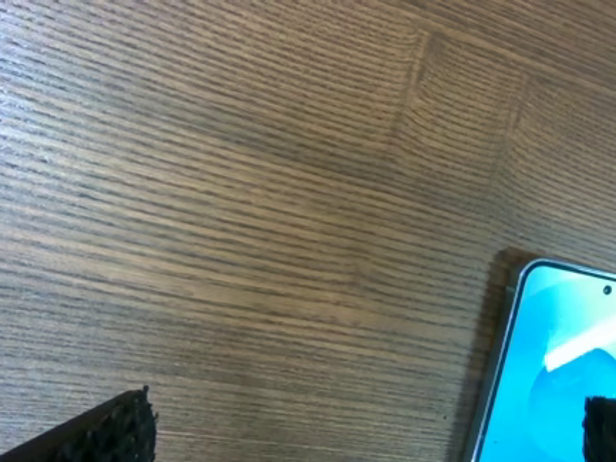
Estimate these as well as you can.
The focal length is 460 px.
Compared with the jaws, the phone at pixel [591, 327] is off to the right.
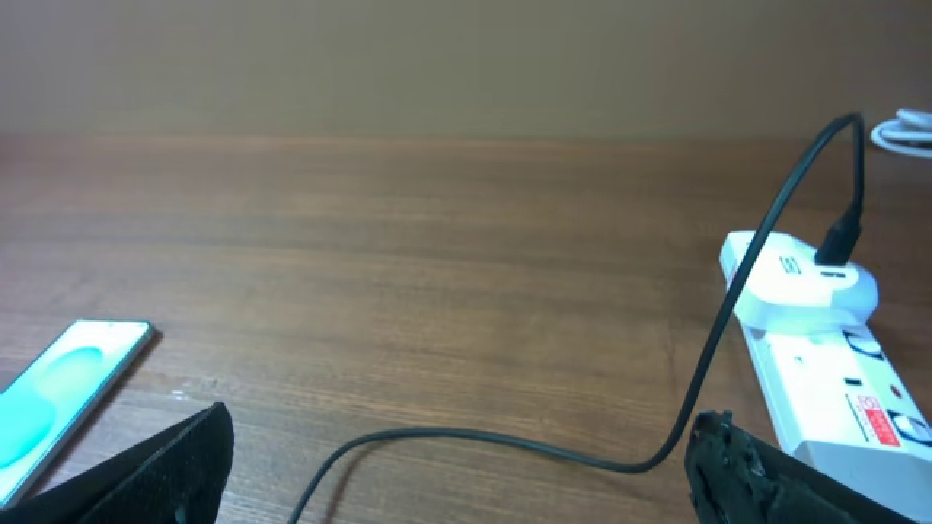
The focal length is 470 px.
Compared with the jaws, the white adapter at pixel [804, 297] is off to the right.
